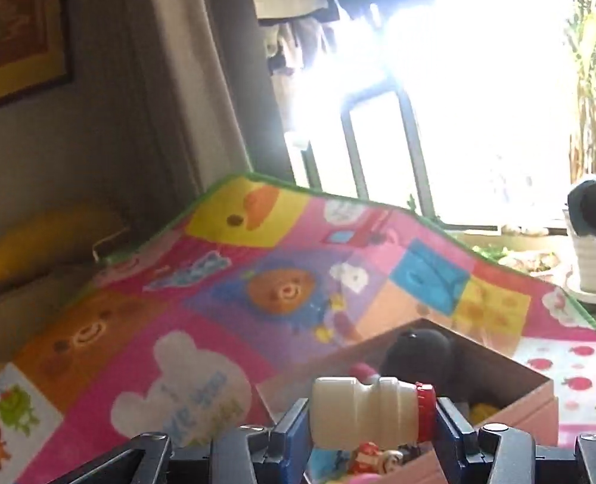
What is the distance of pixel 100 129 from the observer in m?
1.21

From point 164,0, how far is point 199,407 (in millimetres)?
690

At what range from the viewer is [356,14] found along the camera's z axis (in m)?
1.84

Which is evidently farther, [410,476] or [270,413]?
[270,413]

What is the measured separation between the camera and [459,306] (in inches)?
23.05

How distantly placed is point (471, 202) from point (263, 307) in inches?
94.93

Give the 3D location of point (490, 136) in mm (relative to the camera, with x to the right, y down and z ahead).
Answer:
(1060, -628, 2327)

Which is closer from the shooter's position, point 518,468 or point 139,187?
point 518,468

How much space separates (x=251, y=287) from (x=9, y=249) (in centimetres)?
72.8

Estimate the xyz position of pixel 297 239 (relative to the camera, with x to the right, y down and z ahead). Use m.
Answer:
(-0.001, -0.003, 0.686)

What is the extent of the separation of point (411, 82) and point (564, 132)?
4.257 feet

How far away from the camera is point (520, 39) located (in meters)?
1.90

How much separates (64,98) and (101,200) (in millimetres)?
386

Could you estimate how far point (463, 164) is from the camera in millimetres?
2582

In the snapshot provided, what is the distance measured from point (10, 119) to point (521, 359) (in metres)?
1.38

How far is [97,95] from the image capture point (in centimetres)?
120.1

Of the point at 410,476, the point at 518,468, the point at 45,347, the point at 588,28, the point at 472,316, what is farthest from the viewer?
the point at 588,28

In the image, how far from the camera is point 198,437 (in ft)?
1.39

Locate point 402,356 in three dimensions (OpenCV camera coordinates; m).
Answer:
(0.093, 0.102, 0.383)

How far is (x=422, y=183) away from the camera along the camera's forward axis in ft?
9.40

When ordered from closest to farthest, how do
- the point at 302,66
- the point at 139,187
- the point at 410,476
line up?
the point at 410,476 → the point at 139,187 → the point at 302,66

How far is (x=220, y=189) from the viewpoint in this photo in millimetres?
796

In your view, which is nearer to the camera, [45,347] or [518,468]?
[518,468]
